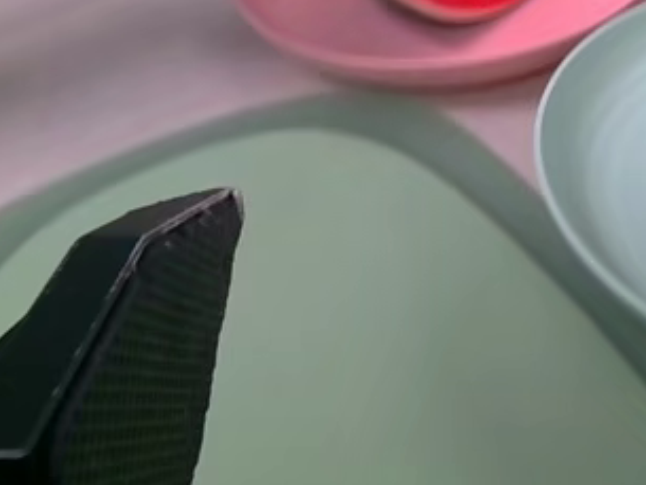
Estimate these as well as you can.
> Camera-to-point at x=627, y=263 range?
Options: 796 millimeters | 433 millimeters | 236 millimeters | 1463 millimeters
236 millimeters
> I'd like the distance from the camera to the point at x=318, y=217.
Options: 278 millimeters | 146 millimeters
278 millimeters
> Would the point at x=90, y=445 be more than 27 millimeters from the camera in this shot?
Options: Yes | No
Yes
> How far is the point at x=68, y=178 away from the point at x=627, y=263?
Options: 59 millimeters | 201 millimeters | 89 millimeters | 133 millimeters
201 millimeters
> checking depth order, the point at x=153, y=225 or the point at x=566, y=358 nearer the camera?
Options: the point at x=566, y=358 | the point at x=153, y=225
the point at x=153, y=225
> From the camera, how far is the point at x=225, y=66?
Options: 567 millimeters | 356 millimeters
356 millimeters
> Depth of the point at x=68, y=178 from the viewer?
Options: 182 millimeters | 104 millimeters | 318 millimeters
318 millimeters
